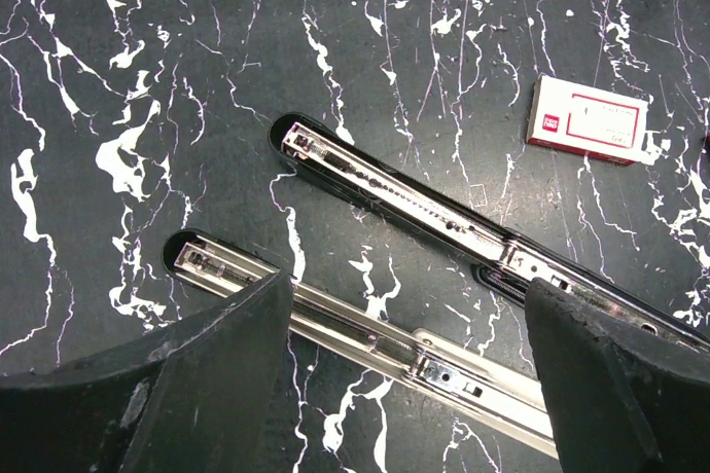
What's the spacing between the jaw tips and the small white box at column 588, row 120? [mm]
179 mm
